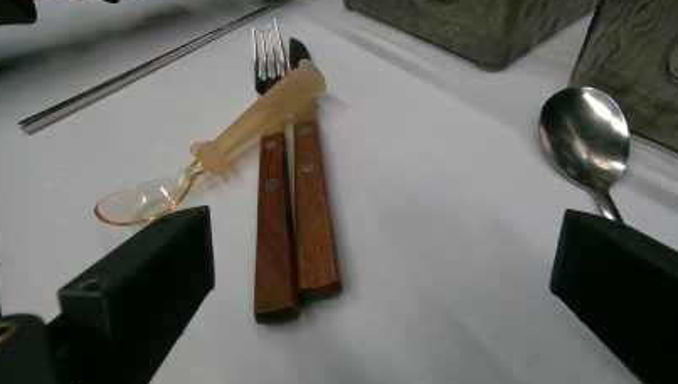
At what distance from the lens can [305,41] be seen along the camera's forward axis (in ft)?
0.87

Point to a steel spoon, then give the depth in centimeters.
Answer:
(586, 137), 15.6 centimeters

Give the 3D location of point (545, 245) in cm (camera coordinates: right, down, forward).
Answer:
(8.0, 2.0, 13.9)

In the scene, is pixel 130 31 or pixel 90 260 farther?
pixel 130 31

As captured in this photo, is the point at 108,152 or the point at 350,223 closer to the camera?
the point at 350,223

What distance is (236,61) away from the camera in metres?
0.26

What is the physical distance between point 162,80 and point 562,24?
0.883 feet

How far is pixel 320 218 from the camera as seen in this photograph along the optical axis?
14.9cm

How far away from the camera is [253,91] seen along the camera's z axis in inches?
9.20

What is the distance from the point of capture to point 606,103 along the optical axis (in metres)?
0.16

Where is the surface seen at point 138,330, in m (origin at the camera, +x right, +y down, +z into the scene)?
(-0.034, 0.024, 0.062)

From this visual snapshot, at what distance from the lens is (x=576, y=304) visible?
82 millimetres

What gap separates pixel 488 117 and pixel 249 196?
0.13 metres

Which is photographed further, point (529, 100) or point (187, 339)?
point (529, 100)

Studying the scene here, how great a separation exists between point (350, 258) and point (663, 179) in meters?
0.14

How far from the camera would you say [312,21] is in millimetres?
286

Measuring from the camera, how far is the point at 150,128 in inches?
8.78

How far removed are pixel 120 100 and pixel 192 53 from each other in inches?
2.52
